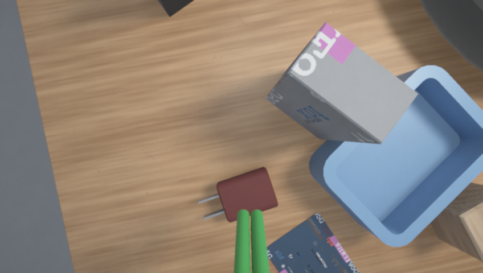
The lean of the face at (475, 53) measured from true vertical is 71°.
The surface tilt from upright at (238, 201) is 90°.
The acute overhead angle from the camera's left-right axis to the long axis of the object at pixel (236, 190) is 18°.
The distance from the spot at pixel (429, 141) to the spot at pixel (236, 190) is 15.5 centimetres.
